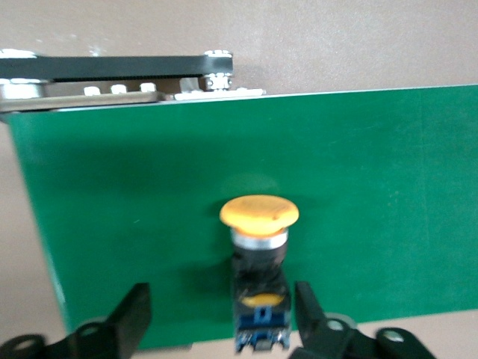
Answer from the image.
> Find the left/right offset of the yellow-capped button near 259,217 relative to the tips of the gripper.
Right 1.9 cm
